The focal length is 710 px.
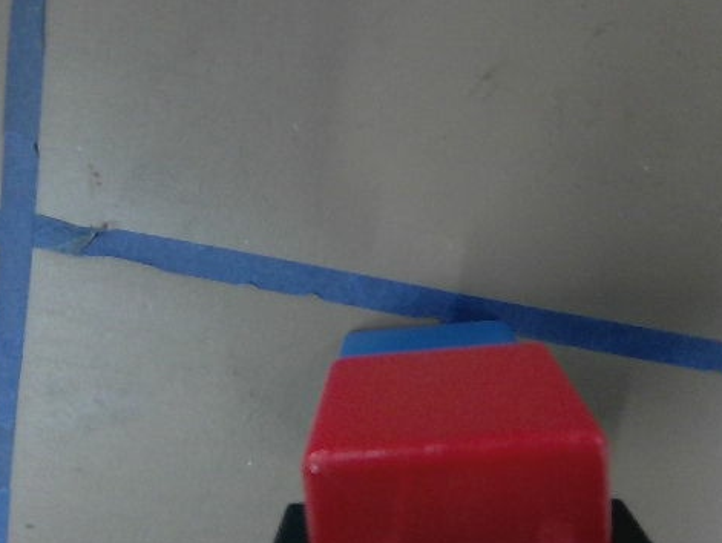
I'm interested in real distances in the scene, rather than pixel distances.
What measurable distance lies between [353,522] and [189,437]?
0.362 feet

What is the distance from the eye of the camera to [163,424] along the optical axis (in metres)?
0.222

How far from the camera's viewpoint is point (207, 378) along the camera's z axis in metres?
0.218

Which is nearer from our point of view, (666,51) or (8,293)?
(666,51)

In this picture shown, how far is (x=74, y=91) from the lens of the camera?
202mm

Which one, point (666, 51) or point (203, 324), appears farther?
point (203, 324)

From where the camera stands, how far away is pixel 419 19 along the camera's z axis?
0.192 meters

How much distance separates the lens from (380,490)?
12.4cm

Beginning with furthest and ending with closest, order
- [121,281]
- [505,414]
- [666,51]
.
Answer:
[121,281] → [666,51] → [505,414]

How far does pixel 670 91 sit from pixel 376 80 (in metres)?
0.082

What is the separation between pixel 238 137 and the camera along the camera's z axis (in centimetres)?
20.2

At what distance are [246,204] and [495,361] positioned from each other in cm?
8.8

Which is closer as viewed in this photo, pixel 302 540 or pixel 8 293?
pixel 302 540

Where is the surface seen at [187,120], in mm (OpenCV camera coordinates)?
(-48, -42, 202)

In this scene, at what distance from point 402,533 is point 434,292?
0.306ft

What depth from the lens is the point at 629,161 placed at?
0.647ft

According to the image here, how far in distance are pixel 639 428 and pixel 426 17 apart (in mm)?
138

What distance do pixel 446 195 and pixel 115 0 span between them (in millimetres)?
104

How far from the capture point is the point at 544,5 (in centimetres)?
19.0

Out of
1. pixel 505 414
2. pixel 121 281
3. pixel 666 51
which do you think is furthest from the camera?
pixel 121 281

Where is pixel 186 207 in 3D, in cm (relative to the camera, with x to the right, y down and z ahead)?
(-5.0, -1.8, 20.7)

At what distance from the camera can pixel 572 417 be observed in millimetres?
127

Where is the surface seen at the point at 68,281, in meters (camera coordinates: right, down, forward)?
(-0.086, 0.003, 0.214)
